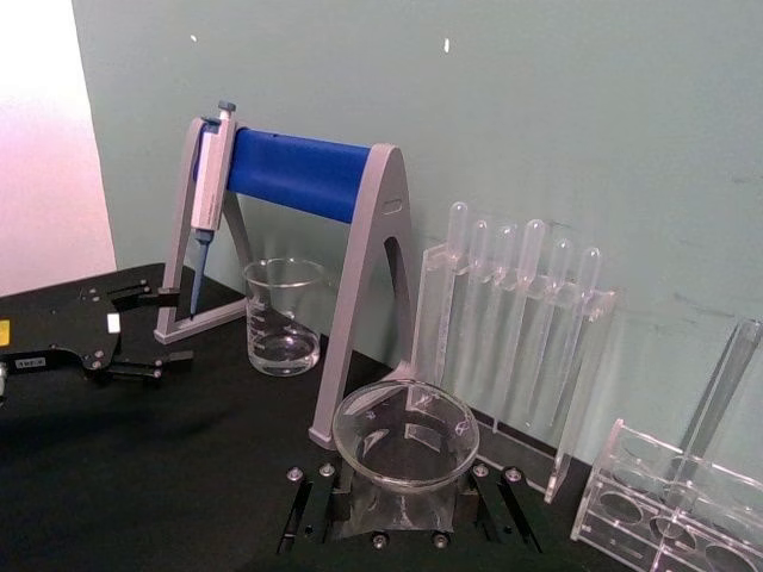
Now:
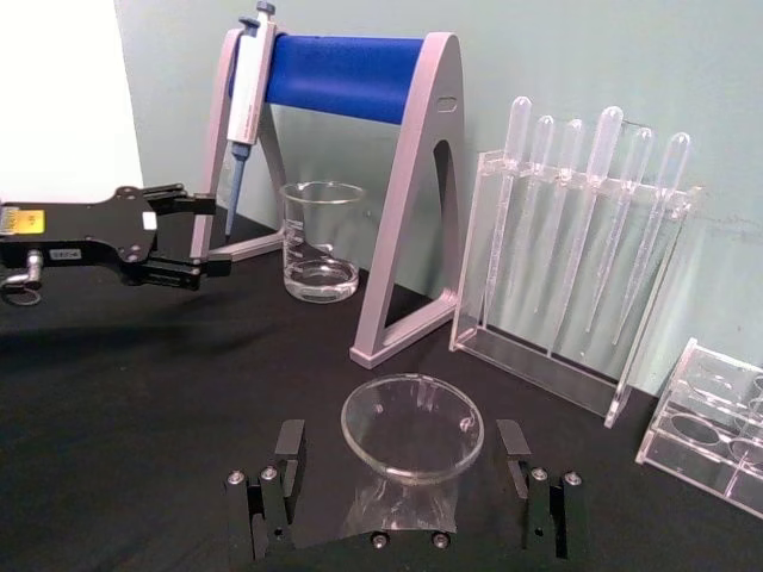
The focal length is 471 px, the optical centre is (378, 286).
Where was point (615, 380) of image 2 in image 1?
[555, 453]
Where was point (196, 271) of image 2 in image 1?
[158, 372]
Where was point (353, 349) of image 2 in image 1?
[311, 430]
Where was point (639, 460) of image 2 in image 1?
[573, 537]
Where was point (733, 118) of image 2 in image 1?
[640, 228]
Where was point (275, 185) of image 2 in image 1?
[240, 256]
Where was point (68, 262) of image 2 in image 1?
[33, 369]
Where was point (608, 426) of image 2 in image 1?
[547, 502]
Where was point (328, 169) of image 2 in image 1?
[290, 240]
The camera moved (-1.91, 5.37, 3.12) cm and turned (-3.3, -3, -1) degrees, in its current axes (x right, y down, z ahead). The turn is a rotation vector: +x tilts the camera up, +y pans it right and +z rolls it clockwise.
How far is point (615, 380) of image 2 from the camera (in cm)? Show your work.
Same point in image 1: (555, 453)
Lens distortion: small
Corrected for the turn = (555, 453) rotated by (3.3, 3, 1) degrees = (577, 429)
Disparity in y = 429 - 380 = 49 px
Pixels from centre = 429 - 286 = 143 px
Depth = (focal length × move down - pixels from centre × move ahead) / disparity = (471 × 5.37 - 143 × 3.12) / 49 = (2529.27 - 446.16) / 49 = 2083.11 / 49 = 42.5 cm
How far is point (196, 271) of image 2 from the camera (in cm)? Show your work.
Same point in image 1: (158, 372)
Lens distortion: small
Corrected for the turn = (158, 372) rotated by (3.3, 3, 1) degrees = (188, 339)
Disparity in y = 339 - 271 = 68 px
Pixels from centre = 339 - 286 = 53 px
Depth = (focal length × move down - pixels from centre × move ahead) / disparity = (471 × 5.37 - 53 × 3.12) / 68 = (2529.27 - 165.36) / 68 = 2363.91 / 68 = 34.8 cm
